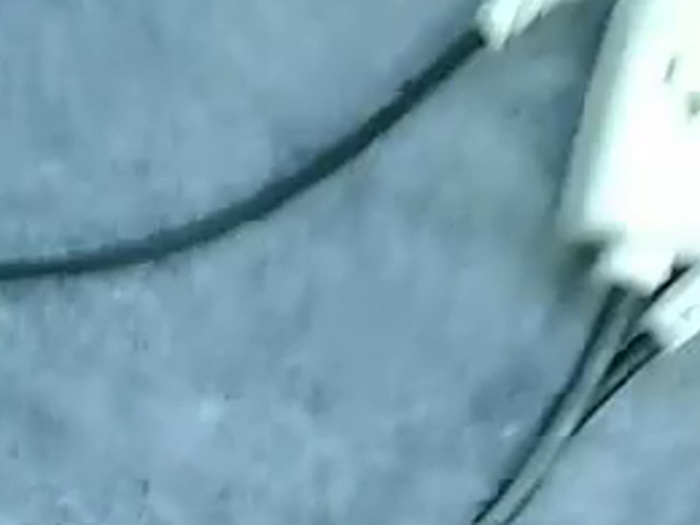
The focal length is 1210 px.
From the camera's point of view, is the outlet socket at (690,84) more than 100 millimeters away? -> Yes
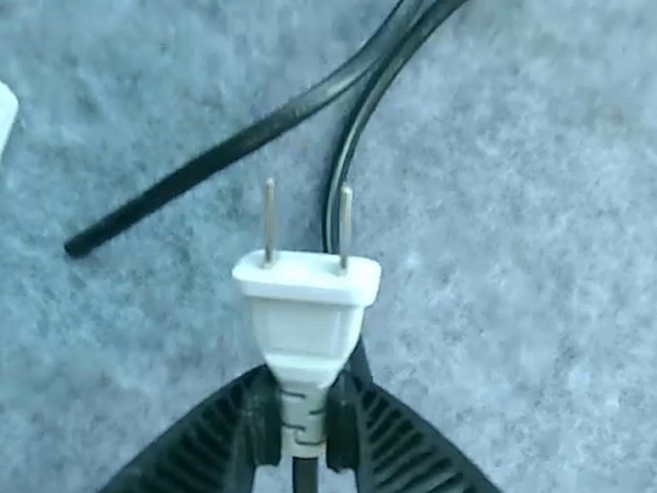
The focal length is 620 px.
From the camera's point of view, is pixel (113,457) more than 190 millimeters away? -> No
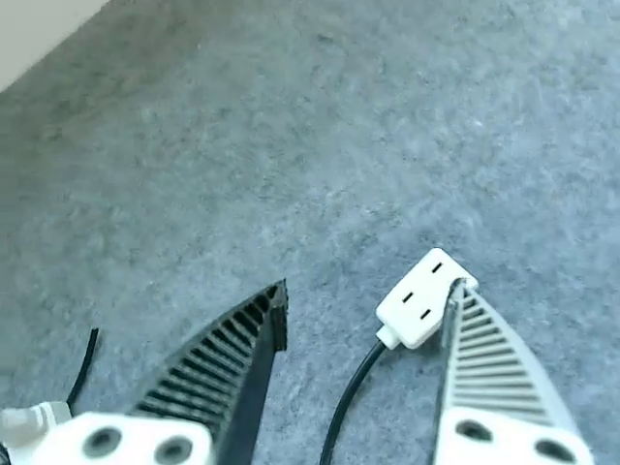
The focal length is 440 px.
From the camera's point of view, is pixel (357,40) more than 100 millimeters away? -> Yes
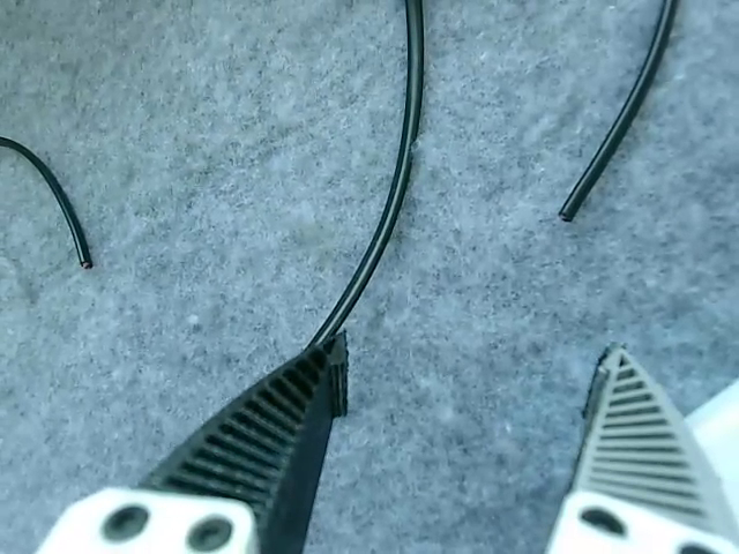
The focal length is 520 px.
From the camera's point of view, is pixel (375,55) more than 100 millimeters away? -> Yes
